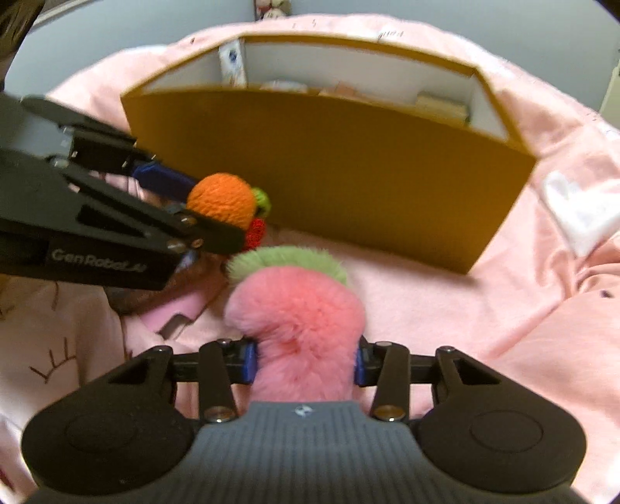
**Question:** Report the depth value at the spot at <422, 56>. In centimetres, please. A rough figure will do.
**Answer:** Maybe 24 centimetres.

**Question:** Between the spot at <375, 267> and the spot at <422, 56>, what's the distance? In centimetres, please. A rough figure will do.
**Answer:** Just about 25 centimetres.

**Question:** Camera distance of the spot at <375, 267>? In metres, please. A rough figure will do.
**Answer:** Approximately 0.20 metres.

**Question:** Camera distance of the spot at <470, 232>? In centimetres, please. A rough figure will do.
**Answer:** About 17 centimetres from the camera.

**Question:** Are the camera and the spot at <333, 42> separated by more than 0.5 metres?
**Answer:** no

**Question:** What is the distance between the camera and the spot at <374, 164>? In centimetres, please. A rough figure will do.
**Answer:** It's 16 centimetres away.

